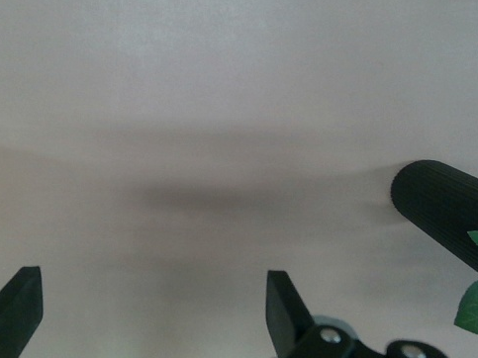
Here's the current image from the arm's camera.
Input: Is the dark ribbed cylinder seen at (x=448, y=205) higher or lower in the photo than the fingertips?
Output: Higher
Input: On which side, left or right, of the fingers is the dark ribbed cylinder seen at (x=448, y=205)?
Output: Right
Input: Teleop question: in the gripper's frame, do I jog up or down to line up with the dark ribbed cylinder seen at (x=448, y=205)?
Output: Down
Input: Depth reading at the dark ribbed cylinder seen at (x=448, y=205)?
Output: 0.429 m
